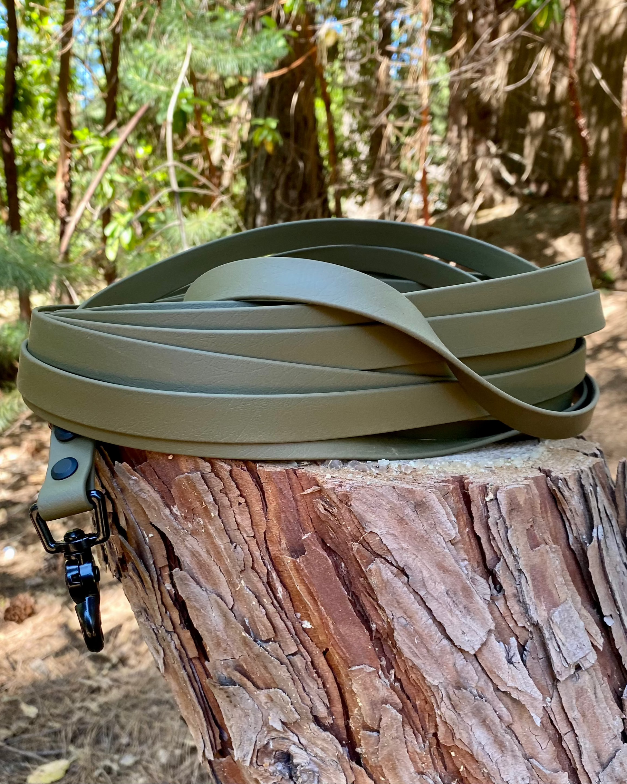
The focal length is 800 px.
Input: Tell me the actual length of the coiled leash located at (320, 348).
Output: 0.266m
Input: In the real world, how long is the black metal swivel clip located at (81, 567)?
Output: 0.069m
Input: What's the depth of the coiled leash located at (320, 348) in this frame?
Output: 0.362m
